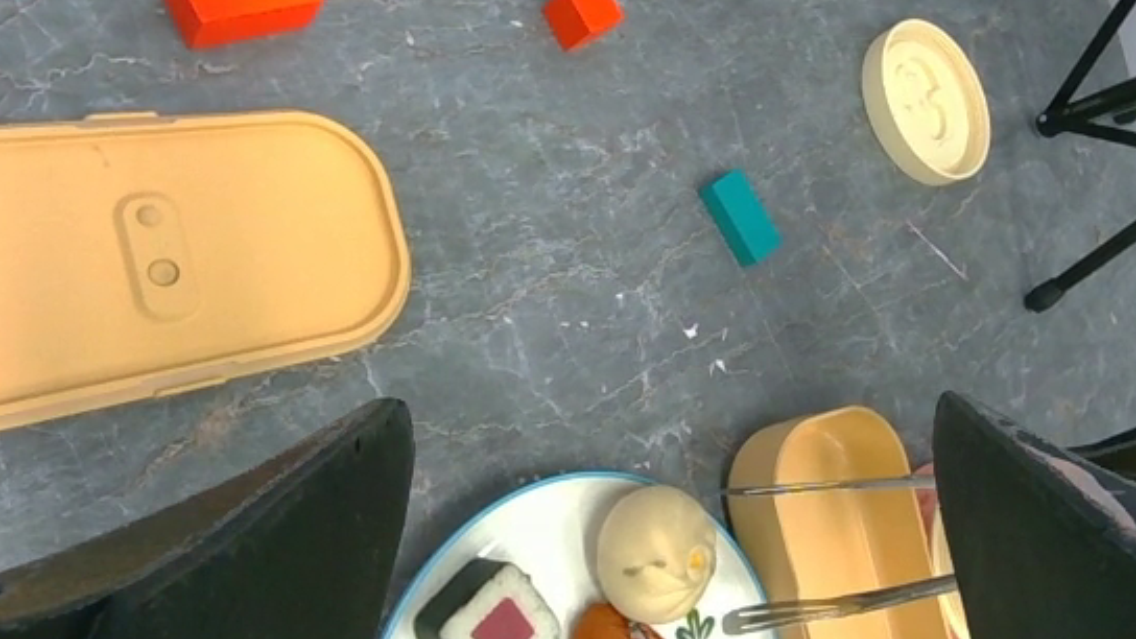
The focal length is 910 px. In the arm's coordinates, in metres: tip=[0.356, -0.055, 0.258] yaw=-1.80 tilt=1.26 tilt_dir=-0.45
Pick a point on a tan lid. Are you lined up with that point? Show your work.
Tan lid: pixel (55, 268)
Where the gripper would land, going straight down: (305, 514)
Offset right in the image ≈ -0.093 m
Offset up in the image ≈ 0.077 m
Image right, in the arm's axes = (cos(yaw), sin(yaw)) = (cos(-1.80), sin(-1.80)) = (-0.227, -0.974)
Image up, in the arm's axes = (-sin(yaw), cos(yaw)) = (0.974, -0.227)
Move = offset right × image right + offset up × image up = -0.093 × (-0.227, -0.974) + 0.077 × (0.974, -0.227) = (0.096, 0.073) m
Goal = tip + move = (0.356, -0.055) + (0.096, 0.073) = (0.452, 0.018) m
Distance to move = √(0.096² + 0.073²) = 0.121 m
Lined up (within 0.02 m)? 0.121 ≥ 0.02, so no
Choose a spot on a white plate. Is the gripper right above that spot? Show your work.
White plate: pixel (533, 529)
Where the gripper would land, going straight down: (305, 514)
Offset right in the image ≈ 0.092 m
Offset up in the image ≈ -0.003 m
Image right, in the arm's axes = (cos(yaw), sin(yaw)) = (cos(-1.80), sin(-1.80)) = (-0.227, -0.974)
Image up, in the arm's axes = (-sin(yaw), cos(yaw)) = (0.974, -0.227)
Move = offset right × image right + offset up × image up = 0.092 × (-0.227, -0.974) + (-0.003) × (0.974, -0.227) = (-0.024, -0.089) m
Goal = tip + move = (0.356, -0.055) + (-0.024, -0.089) = (0.332, -0.144) m
Distance to move = √((-0.024)² + (-0.089)²) = 0.092 m
Lined up (within 0.02 m)? 0.092 ≥ 0.02, so no
